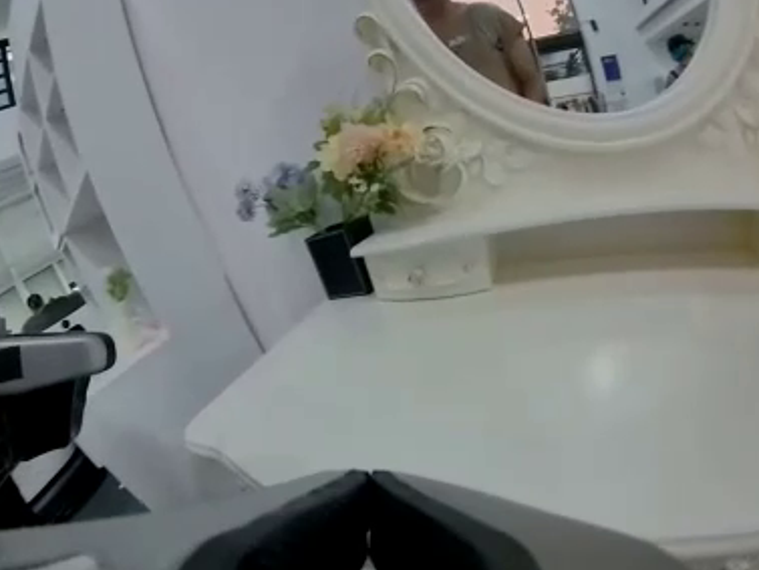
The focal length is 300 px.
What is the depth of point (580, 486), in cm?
14.1
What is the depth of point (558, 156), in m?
0.324
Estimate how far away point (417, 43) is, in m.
0.319
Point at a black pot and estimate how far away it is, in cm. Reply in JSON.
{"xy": [343, 274], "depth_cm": 50.6}
